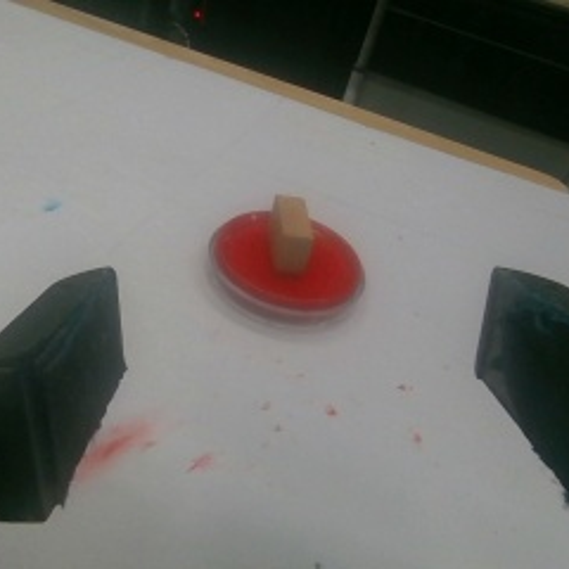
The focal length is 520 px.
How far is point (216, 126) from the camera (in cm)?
39.4
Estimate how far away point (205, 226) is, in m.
0.291
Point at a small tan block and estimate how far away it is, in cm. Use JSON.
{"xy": [292, 233], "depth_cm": 23.3}
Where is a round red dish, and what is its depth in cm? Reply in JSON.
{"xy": [333, 280], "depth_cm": 25.1}
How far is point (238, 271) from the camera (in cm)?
24.1
